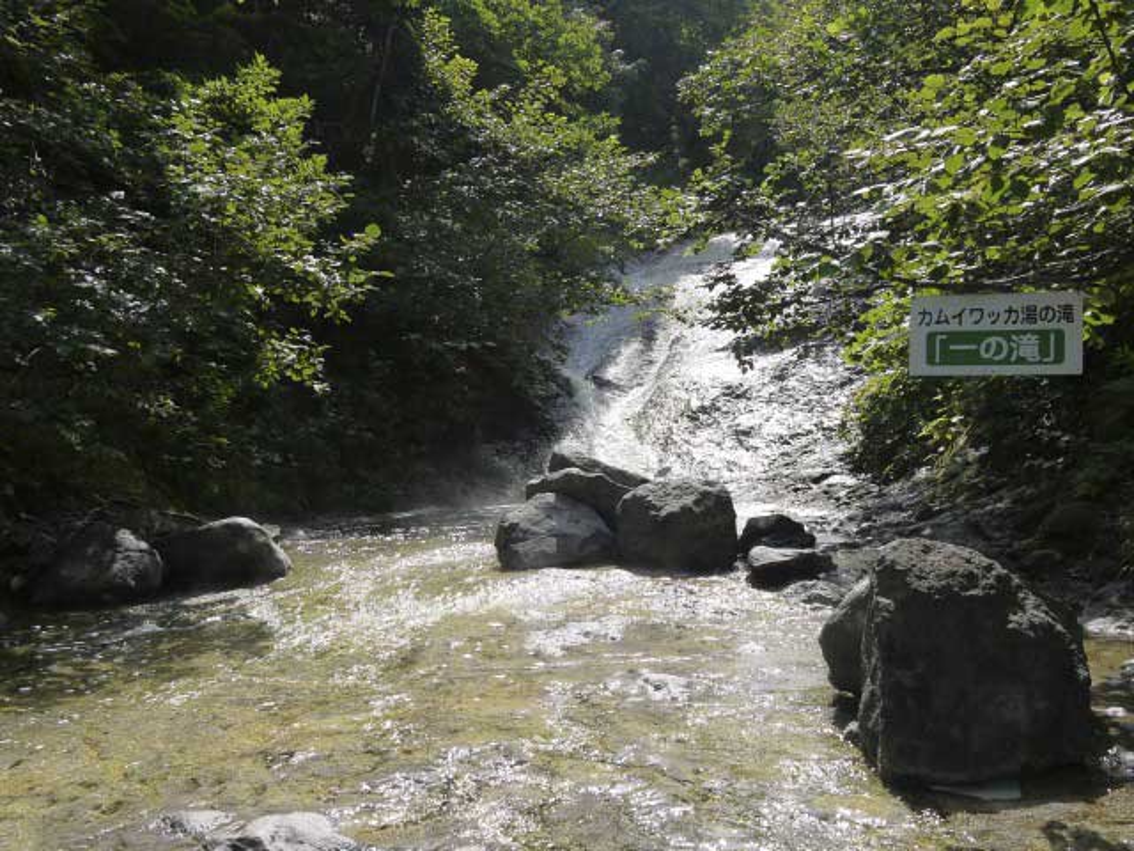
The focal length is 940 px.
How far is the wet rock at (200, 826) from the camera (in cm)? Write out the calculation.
Edges: (158, 819), (231, 824)
Actual size ~ 31.7 cm
Size in pixels = sqrt((231 - 158)**2 + (824 - 819)**2) = 73 px
Depth = focal length * actual size / size in pixels = 940 * 31.7 / 73 = 408.2 cm
